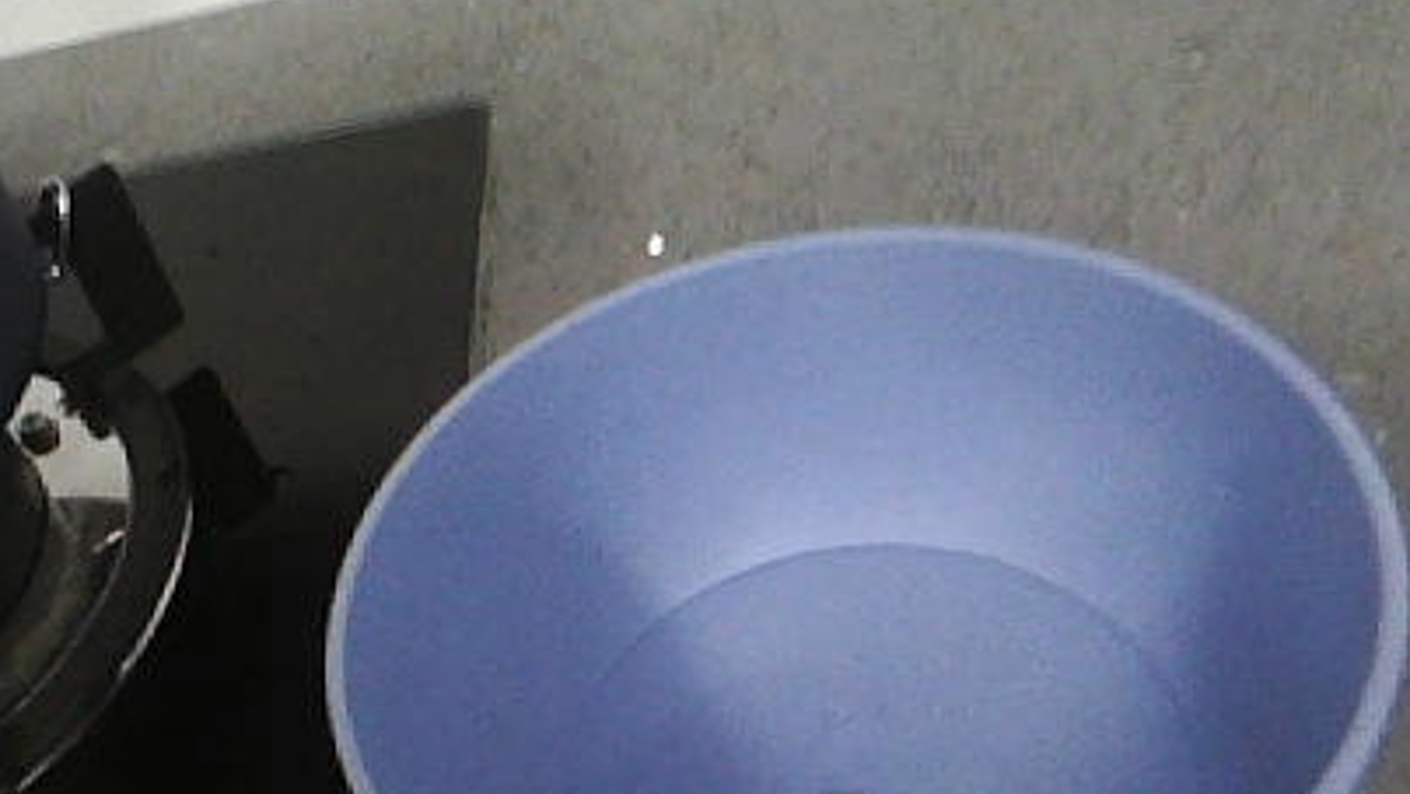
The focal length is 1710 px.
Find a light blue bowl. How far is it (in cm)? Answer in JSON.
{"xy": [974, 529], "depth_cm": 31.1}
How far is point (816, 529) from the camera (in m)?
0.324
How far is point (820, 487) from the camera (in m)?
0.321
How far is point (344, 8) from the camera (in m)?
0.568
